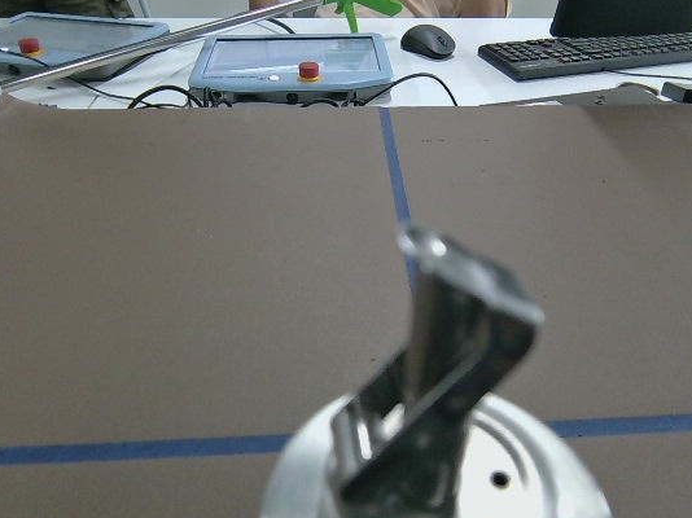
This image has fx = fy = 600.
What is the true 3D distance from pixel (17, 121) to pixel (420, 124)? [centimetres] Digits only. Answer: 38.3
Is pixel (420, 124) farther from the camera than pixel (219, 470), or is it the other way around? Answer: pixel (420, 124)
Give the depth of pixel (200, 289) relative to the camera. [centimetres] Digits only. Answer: 38.5
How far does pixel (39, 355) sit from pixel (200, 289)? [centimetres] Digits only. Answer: 9.6
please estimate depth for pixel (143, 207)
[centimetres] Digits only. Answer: 46.1
